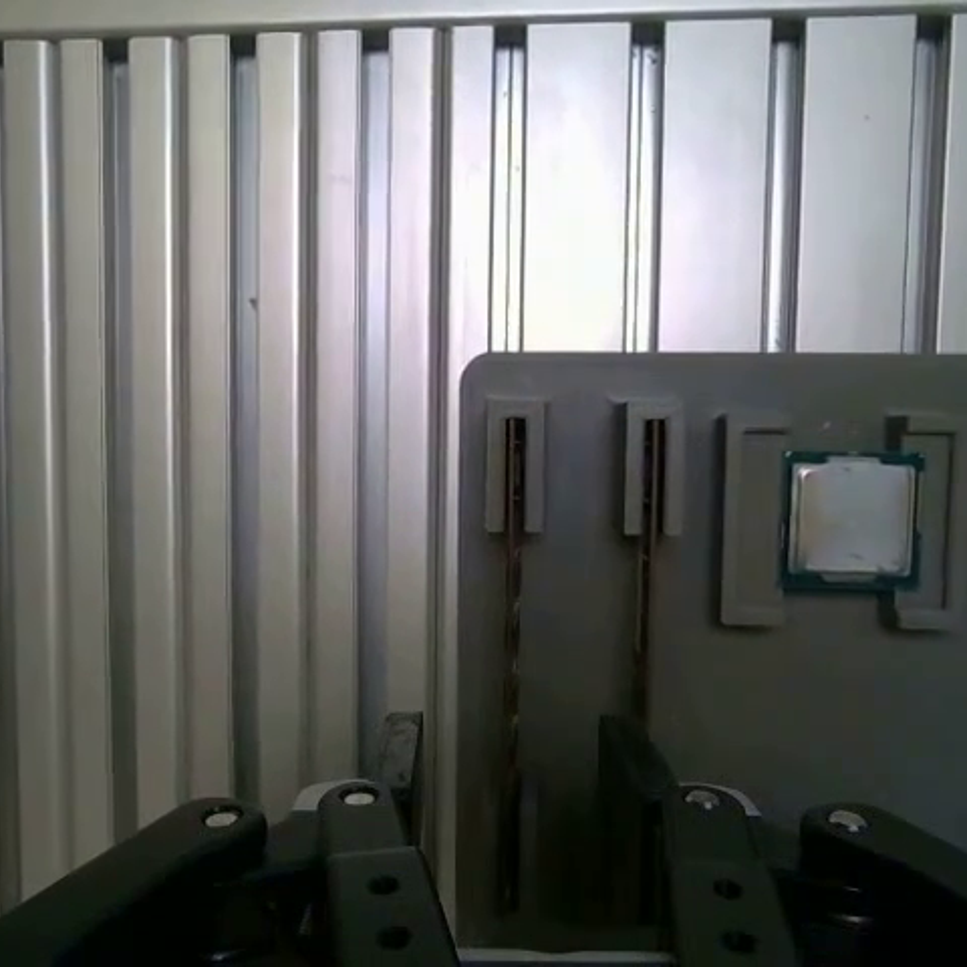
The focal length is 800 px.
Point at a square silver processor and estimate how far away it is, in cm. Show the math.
Position in the image: (851, 528)
Endpoints: (852, 456), (852, 581)
Apparent span = 581 − 456 = 125 px
Actual span ≈ 3.4 cm
Depth = focal length × actual span / apparent span = 800 × 3.4 / 125 = 21.8 cm
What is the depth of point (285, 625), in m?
0.243
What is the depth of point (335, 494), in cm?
23.9
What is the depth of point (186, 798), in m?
0.248
